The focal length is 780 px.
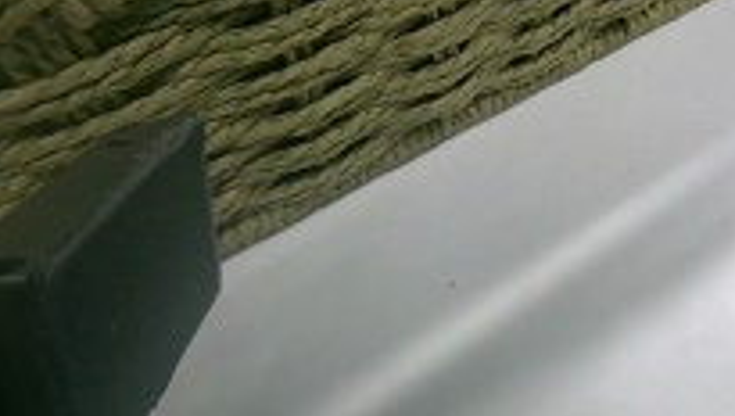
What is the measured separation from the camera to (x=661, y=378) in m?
0.136

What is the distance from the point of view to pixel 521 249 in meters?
0.157

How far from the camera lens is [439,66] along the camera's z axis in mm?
155

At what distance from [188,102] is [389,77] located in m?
0.039

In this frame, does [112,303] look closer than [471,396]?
Yes

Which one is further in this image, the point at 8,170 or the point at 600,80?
the point at 600,80

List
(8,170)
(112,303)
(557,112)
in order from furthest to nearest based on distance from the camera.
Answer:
(557,112) > (8,170) > (112,303)

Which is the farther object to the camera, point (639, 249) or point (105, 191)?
point (639, 249)

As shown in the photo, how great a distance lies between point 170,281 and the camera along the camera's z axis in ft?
0.304

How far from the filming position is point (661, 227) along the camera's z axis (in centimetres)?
15.5

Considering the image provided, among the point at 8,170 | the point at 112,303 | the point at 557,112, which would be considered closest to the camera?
the point at 112,303

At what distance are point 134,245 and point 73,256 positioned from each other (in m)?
0.011

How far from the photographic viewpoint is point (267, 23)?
0.127m

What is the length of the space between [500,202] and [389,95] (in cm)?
3.4

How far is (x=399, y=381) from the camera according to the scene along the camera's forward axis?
14.3 cm

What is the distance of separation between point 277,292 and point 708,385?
0.274ft

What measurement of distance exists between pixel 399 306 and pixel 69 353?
0.086 meters

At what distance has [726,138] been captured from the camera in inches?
6.57

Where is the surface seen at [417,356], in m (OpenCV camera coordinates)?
(0.010, 0.028, 0.146)

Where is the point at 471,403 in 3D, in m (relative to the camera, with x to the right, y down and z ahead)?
(0.019, 0.035, 0.139)

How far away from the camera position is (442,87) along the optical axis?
0.160 meters

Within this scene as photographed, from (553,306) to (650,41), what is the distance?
8.1cm

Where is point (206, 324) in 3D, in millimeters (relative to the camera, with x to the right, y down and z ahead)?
(-30, 22, 156)
